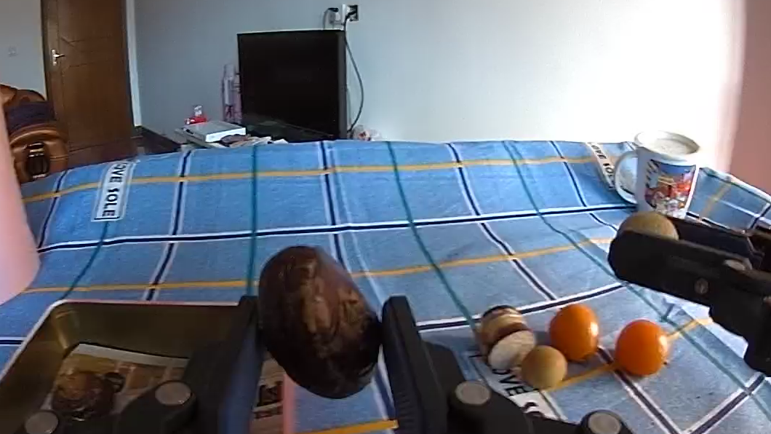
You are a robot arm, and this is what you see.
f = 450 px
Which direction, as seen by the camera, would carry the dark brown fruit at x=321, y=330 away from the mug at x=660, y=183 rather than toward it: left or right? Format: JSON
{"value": "left"}
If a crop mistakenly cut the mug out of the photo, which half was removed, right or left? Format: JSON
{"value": "right"}
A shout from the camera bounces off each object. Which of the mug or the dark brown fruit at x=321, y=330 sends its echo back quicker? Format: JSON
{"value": "the dark brown fruit"}
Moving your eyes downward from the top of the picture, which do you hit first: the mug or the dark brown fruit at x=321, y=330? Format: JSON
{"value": "the mug"}
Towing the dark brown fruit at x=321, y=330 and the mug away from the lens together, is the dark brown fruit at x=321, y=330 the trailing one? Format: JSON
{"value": "yes"}
